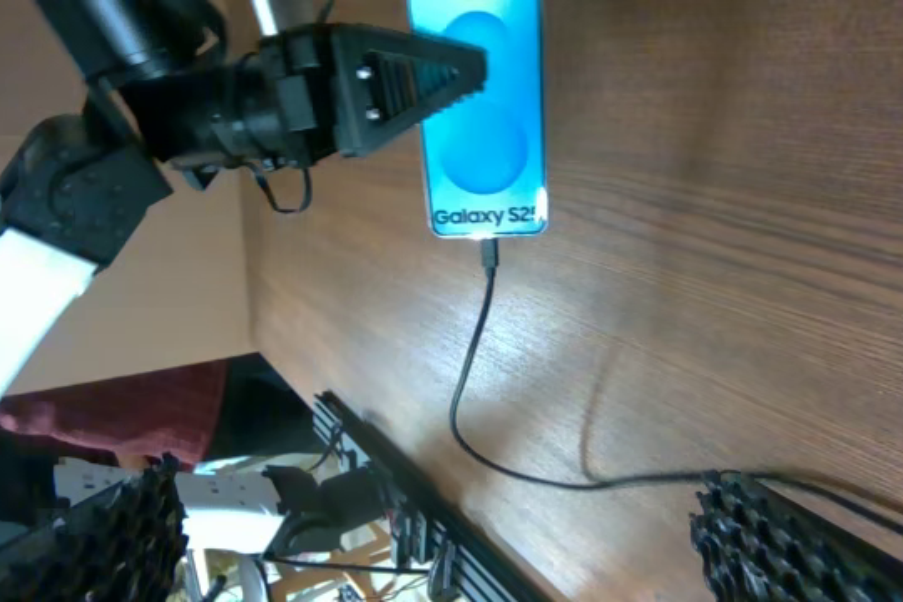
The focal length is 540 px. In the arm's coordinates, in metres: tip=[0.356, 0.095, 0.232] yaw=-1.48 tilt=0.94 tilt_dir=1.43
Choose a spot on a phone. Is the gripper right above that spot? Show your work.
Phone: pixel (482, 136)
Spot straight below the gripper: (884, 301)
Gap right in the image ≈ -0.172 m
Gap up in the image ≈ 0.072 m
Image right, in the arm's axes = (cos(yaw), sin(yaw)) = (cos(-1.48), sin(-1.48)) = (0.091, -0.996)
Image up, in the arm's axes = (-sin(yaw), cos(yaw)) = (0.996, 0.091)
Move = gap right · image right + gap up · image up = -0.172 · (0.091, -0.996) + 0.072 · (0.996, 0.091) = (0.056, 0.178) m
New position = tip + move = (0.356, 0.095) + (0.056, 0.178) = (0.412, 0.273) m
Length of the move = √(0.056² + 0.178²) = 0.187 m
Lined up (within 0.02 m)? 0.187 ≥ 0.02, so no
